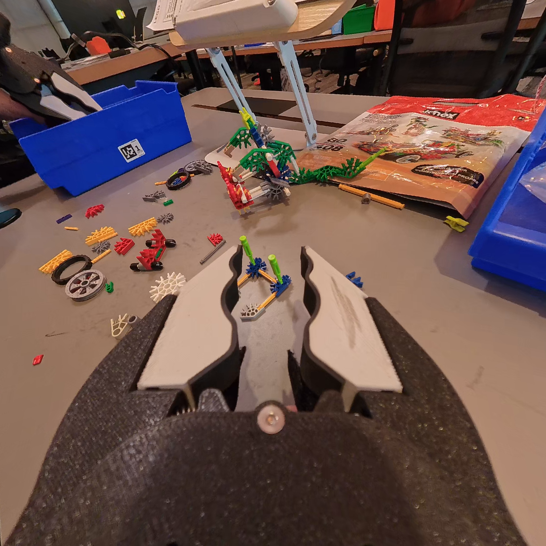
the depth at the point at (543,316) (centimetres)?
Estimated at 16.4 cm.
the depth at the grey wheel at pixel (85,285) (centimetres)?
Estimated at 25.4 cm.
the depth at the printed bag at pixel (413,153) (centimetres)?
Estimated at 31.7 cm.
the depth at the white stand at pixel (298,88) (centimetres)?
Estimated at 30.9 cm.
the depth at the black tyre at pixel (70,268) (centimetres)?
Estimated at 29.2 cm.
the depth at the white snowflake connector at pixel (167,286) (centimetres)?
Estimated at 24.0 cm.
